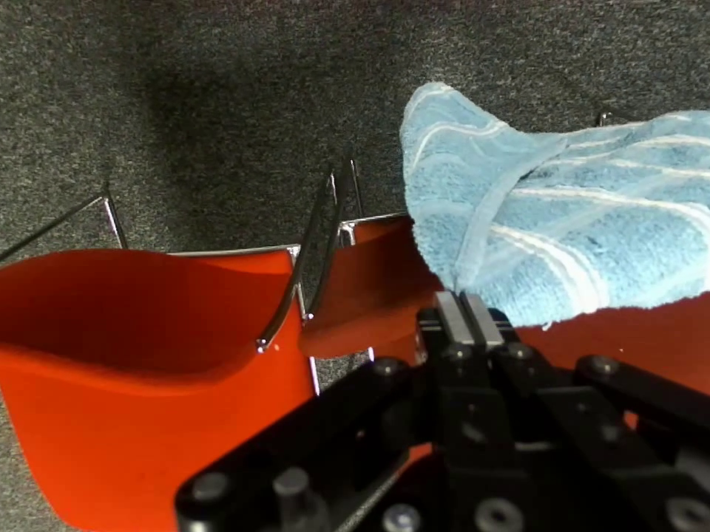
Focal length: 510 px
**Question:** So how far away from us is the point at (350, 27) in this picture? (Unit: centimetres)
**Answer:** 91 cm.

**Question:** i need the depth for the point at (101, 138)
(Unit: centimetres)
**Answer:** 101 cm.

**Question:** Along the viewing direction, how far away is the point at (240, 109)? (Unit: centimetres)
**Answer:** 98 cm.

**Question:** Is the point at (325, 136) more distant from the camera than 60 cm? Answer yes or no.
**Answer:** Yes.

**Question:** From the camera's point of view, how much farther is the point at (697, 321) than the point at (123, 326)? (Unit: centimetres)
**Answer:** 20 cm.

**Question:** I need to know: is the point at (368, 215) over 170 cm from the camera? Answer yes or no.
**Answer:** No.

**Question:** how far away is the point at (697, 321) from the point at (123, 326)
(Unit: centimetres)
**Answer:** 63 cm.

